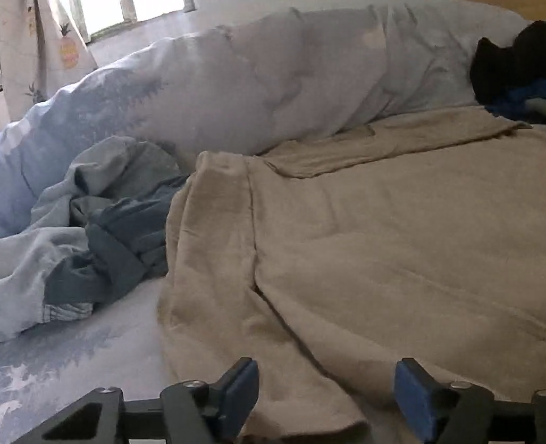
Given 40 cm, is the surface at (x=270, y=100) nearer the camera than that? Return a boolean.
False
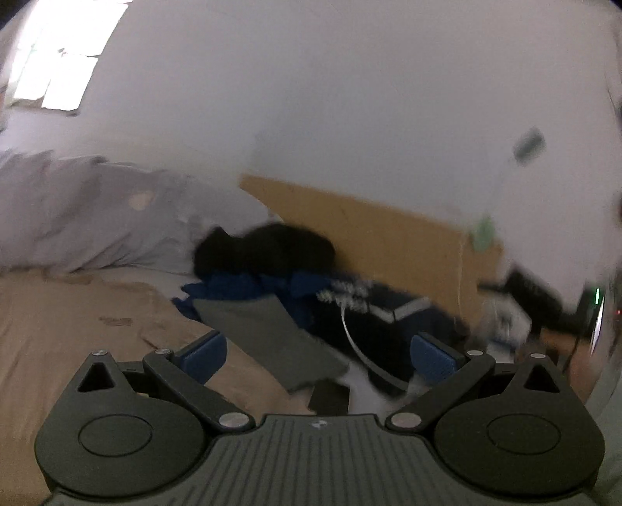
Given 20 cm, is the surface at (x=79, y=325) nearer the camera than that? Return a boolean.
False
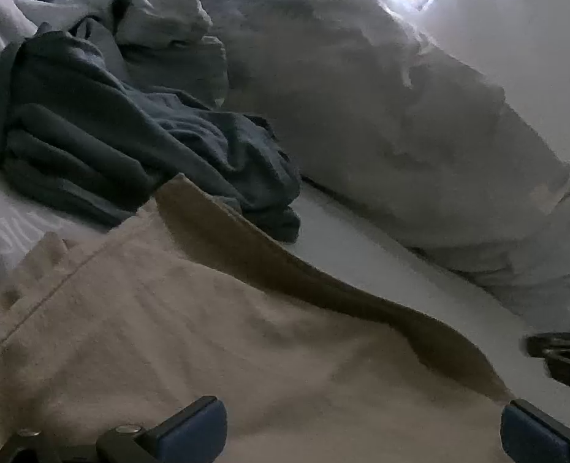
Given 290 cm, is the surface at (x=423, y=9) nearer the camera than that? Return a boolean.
True
